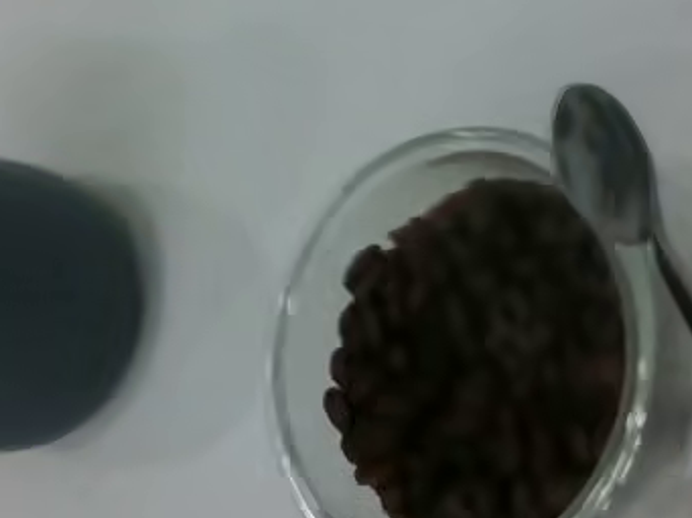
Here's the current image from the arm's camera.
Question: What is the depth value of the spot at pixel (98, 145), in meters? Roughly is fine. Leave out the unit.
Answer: 0.43

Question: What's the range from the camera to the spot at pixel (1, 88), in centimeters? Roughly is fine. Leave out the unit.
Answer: 47

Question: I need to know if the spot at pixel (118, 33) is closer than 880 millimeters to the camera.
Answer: yes

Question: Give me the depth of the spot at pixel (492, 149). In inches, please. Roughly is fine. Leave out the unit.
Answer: 10

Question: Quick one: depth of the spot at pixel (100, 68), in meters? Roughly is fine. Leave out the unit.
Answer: 0.44

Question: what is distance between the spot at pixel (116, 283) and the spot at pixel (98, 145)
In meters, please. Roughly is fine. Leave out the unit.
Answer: 0.06

